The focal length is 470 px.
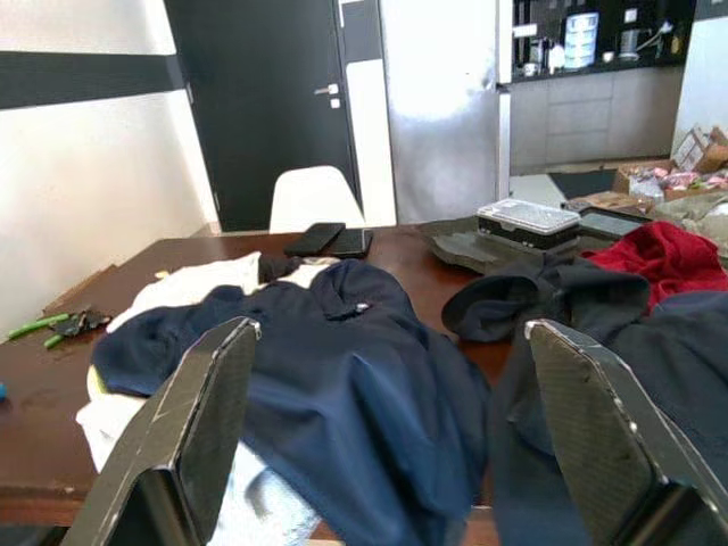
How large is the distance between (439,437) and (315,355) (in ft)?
0.303

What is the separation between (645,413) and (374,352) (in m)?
0.217

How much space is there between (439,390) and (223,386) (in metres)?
0.240

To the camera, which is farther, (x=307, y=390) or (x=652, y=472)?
(x=307, y=390)

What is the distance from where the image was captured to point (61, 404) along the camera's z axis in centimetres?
52.6

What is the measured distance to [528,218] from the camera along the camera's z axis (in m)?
0.725

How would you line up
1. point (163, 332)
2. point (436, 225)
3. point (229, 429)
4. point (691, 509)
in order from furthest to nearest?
point (436, 225) → point (163, 332) → point (229, 429) → point (691, 509)

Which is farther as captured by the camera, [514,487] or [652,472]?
[514,487]

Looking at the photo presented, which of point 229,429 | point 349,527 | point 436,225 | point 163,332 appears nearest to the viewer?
point 229,429

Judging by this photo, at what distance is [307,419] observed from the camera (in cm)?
26.0

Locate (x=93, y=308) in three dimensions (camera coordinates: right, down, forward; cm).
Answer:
(-45.1, 5.9, 76.0)

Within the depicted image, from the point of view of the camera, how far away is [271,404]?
0.880 feet

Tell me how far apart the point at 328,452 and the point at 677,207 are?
1872 millimetres

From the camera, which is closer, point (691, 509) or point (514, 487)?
point (691, 509)

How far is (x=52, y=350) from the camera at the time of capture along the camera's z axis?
25.34 inches

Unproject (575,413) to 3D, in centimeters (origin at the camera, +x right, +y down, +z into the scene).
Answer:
(4.0, 2.7, 8.9)

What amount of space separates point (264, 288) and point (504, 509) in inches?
13.26

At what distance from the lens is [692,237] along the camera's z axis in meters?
0.562

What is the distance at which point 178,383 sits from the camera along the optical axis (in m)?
0.081

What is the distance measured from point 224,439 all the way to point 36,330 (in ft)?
2.606

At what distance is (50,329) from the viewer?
70.3cm

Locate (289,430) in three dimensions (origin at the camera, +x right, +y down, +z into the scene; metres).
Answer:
(-0.044, 0.089, 0.261)

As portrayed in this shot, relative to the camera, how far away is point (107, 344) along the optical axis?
417 millimetres
